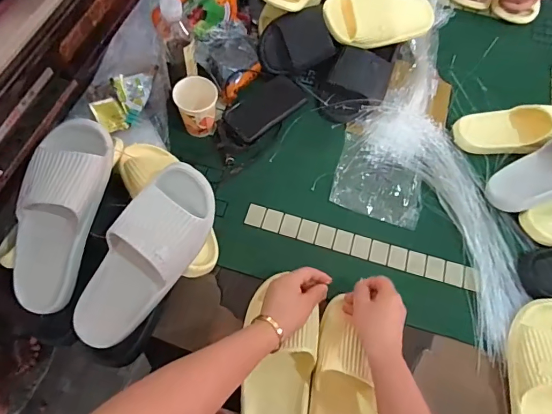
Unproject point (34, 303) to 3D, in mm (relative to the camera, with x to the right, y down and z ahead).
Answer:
(-334, 134, 587)

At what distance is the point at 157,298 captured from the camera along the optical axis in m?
0.59

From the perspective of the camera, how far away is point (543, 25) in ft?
3.22

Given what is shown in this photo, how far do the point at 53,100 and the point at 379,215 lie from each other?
548 mm

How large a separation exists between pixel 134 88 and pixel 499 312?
707mm

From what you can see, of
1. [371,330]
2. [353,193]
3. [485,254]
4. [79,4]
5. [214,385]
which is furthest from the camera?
[353,193]

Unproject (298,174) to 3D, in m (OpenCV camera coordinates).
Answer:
(0.041, -0.059, 0.762)

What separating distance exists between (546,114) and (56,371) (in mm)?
1251

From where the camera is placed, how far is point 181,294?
0.66 m

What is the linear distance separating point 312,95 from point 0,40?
50.7 cm

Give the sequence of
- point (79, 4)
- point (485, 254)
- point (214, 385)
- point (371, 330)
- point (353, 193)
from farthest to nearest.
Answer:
point (353, 193) → point (485, 254) → point (79, 4) → point (371, 330) → point (214, 385)

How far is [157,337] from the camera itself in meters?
0.63

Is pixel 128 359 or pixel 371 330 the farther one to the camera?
pixel 128 359

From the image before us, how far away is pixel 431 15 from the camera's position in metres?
0.87

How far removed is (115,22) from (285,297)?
0.54 metres

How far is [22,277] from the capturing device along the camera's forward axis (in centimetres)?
59.0

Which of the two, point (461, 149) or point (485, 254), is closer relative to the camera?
point (485, 254)

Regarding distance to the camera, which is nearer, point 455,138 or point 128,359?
point 128,359

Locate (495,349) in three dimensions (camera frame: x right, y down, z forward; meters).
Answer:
(0.325, 0.211, 0.634)

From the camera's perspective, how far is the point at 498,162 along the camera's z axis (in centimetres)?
79.8

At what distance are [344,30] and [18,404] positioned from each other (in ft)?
3.75

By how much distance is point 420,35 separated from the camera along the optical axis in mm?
876

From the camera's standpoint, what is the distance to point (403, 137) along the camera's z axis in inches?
31.02
